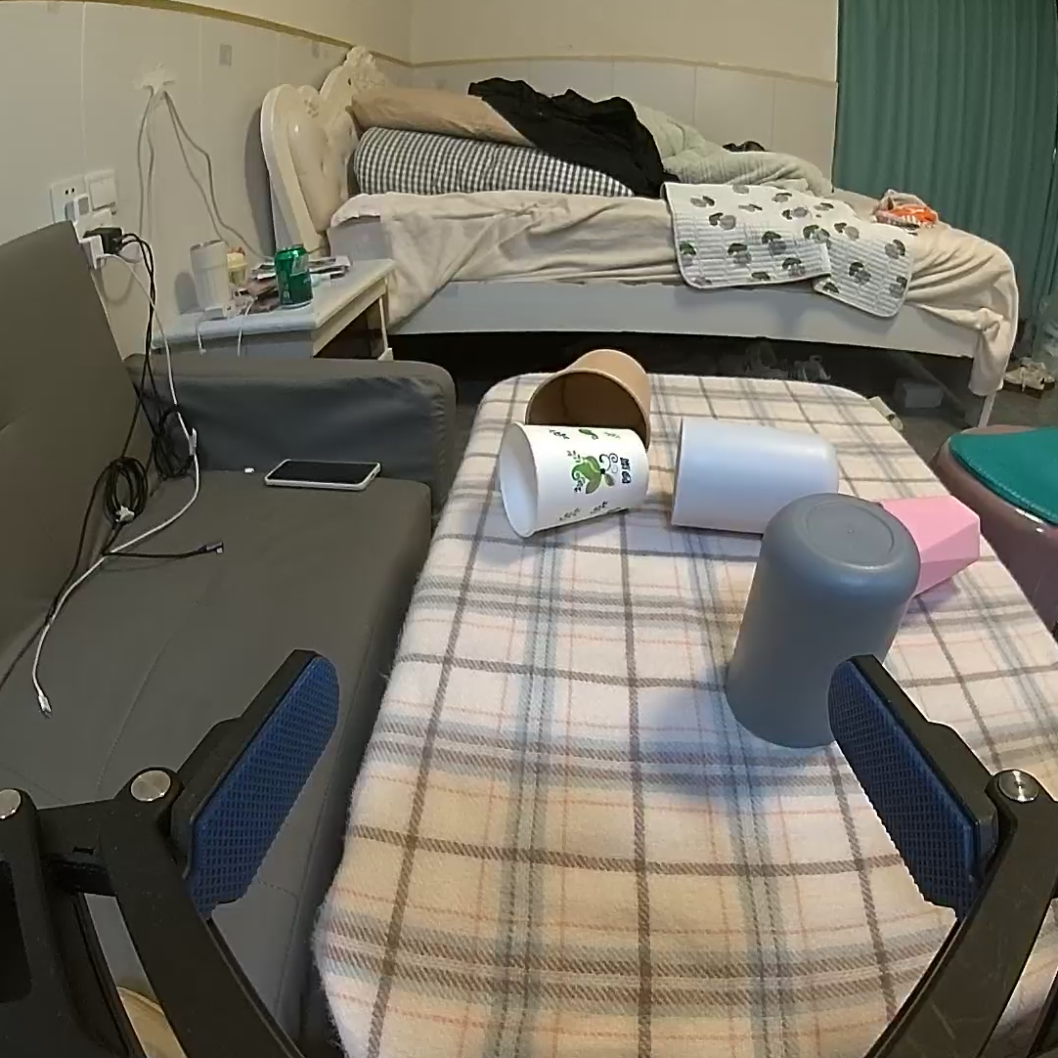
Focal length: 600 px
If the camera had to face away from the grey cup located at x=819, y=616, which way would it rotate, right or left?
Left.

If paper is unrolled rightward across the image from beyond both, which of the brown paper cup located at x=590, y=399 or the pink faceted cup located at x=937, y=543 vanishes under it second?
The pink faceted cup.

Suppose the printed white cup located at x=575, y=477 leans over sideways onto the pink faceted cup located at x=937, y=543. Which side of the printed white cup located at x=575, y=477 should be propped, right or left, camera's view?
Right.

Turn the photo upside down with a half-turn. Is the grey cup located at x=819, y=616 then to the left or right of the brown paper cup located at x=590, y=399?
Left.

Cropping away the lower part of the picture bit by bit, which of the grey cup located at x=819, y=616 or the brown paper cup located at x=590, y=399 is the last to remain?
The brown paper cup.

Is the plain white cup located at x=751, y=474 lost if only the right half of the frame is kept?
No.

